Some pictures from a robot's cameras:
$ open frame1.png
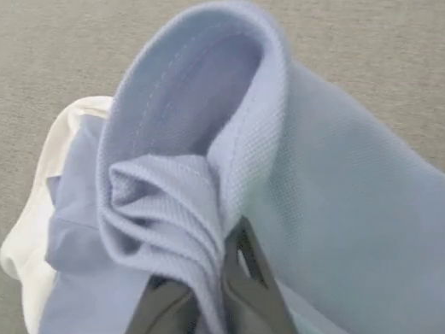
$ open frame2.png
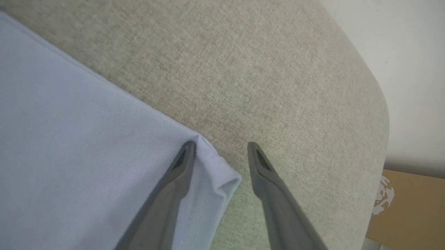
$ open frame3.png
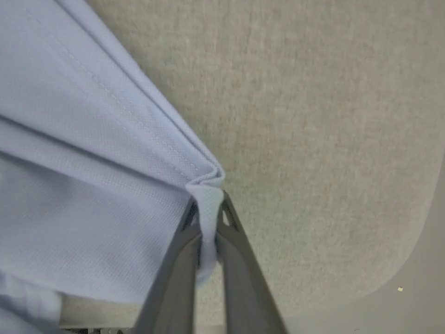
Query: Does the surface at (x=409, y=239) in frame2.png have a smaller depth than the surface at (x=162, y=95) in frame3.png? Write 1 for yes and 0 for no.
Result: 0
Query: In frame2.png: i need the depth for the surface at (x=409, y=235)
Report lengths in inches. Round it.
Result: 19 inches
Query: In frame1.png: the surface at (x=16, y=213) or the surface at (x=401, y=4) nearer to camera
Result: The surface at (x=401, y=4)
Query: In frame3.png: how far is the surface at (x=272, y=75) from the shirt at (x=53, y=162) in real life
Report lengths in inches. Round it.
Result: 4 inches
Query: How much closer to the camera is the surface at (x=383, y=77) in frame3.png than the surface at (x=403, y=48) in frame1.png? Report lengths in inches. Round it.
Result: 5 inches
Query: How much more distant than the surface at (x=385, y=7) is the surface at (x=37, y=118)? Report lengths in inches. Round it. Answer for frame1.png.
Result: 3 inches
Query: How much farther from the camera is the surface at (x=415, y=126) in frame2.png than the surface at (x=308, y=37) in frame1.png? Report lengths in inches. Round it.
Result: 4 inches
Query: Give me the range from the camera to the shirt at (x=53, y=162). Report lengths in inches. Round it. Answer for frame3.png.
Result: 4 inches
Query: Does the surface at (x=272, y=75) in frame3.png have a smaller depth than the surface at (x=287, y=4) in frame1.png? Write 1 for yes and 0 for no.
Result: 1
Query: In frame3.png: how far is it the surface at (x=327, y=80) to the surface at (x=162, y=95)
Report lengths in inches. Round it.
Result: 3 inches
